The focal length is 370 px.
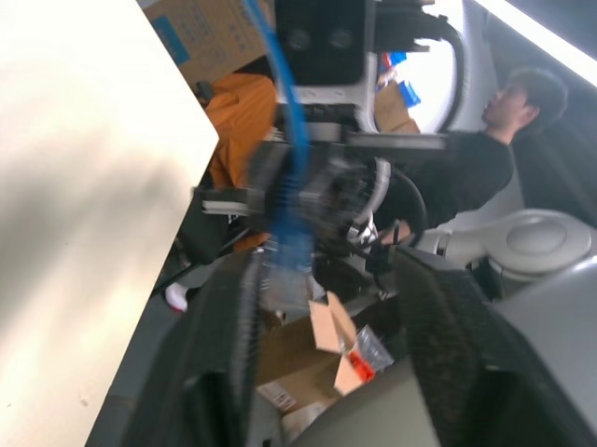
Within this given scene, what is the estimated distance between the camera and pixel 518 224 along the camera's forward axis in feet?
1.074

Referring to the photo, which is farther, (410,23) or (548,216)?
(548,216)

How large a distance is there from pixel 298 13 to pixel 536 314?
9.71 inches

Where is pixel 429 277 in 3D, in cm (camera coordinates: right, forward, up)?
(2.9, 8.1, -1.2)

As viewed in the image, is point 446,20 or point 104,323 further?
point 104,323

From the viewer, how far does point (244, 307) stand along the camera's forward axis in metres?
0.075

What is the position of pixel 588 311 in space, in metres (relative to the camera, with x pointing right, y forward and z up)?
(0.194, 0.244, -0.058)

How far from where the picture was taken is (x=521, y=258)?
0.302m

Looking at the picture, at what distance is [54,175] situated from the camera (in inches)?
10.36

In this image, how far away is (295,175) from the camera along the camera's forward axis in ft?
0.424

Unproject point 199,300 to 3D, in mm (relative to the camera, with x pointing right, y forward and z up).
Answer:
(-21, 76, -16)

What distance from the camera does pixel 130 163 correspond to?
36.2 cm

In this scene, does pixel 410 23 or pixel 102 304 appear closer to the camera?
pixel 410 23

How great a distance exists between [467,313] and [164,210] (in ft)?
1.180

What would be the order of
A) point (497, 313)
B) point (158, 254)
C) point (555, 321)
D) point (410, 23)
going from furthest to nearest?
point (158, 254), point (555, 321), point (410, 23), point (497, 313)

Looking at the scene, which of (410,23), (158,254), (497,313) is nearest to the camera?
(497,313)

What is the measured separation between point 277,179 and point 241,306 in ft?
0.192

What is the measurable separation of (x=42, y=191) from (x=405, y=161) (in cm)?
23.6

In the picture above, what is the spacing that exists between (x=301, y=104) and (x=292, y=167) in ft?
0.190

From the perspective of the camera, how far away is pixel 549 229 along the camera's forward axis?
1.017ft

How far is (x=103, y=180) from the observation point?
31.2 cm

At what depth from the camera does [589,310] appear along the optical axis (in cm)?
24.4

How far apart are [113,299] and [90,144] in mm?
143
